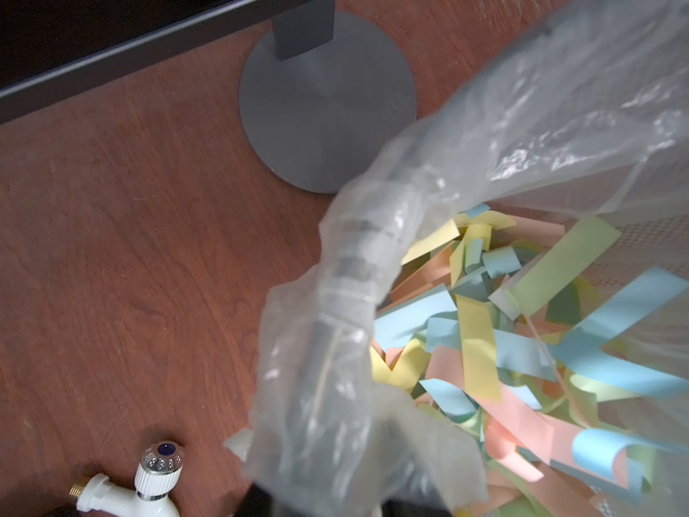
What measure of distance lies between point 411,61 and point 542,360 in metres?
0.32

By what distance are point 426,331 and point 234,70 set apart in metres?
0.33

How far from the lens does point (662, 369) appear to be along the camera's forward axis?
14.7cm

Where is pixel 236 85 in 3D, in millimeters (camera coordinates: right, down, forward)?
(-118, -176, 318)

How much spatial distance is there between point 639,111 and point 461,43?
330 mm

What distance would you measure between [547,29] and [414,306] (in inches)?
4.90

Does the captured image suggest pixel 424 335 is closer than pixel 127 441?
Yes

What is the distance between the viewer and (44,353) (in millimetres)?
284

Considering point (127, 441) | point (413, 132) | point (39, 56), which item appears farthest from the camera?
point (127, 441)

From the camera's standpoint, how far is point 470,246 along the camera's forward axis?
19.2 centimetres

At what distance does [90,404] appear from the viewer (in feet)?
0.93

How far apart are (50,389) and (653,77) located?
1.485ft

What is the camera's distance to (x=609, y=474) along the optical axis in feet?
0.44

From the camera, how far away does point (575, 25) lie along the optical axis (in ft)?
0.22

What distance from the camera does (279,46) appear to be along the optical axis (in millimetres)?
297

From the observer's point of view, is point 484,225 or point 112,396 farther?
point 112,396

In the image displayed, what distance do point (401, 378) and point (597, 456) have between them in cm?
9.9

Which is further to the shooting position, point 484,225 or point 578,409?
point 484,225

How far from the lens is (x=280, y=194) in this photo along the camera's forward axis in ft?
1.02

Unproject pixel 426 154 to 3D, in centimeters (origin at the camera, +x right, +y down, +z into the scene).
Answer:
(1.9, -2.3, 6.8)

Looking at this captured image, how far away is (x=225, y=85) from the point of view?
12.50 inches

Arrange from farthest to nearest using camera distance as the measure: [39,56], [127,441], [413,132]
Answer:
[127,441], [39,56], [413,132]

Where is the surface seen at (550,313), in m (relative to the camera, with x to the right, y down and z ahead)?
(0.134, 0.034, 0.187)
